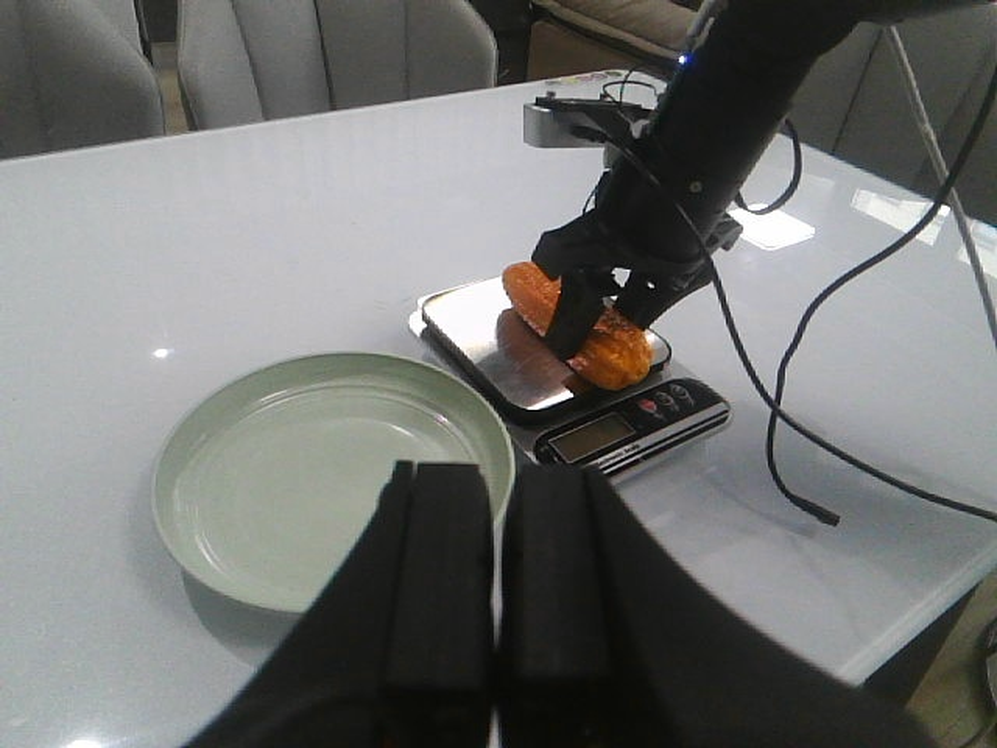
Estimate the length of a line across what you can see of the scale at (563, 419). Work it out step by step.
True size ≈ 20.7 cm
Opposite edges: (416, 334), (706, 435)
Size in the image = √((706 - 416)² + (435 - 334)²) = 307 px
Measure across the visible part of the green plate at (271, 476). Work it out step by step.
True size ≈ 19.3 cm
Opposite edges: (165, 542), (482, 399)
Size in the image = √((482 - 165)² + (542 - 399)²) = 348 px
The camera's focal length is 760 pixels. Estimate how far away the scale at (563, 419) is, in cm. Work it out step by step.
Distance from the camera = focal length × true size / size in the image = 760 × 20.7 / 307 = 51.2 cm
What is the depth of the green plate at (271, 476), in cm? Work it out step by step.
Distance from the camera = focal length × true size / size in the image = 760 × 19.3 / 348 = 42.1 cm
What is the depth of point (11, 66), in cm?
96.2
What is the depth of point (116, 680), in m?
0.351
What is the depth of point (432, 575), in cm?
8.5
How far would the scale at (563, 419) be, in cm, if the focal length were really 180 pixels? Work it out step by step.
Distance from the camera = focal length × true size / size in the image = 180 × 20.7 / 307 = 12.1 cm
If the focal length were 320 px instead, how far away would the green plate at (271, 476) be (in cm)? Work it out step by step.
Distance from the camera = focal length × true size / size in the image = 320 × 19.3 / 348 = 17.7 cm
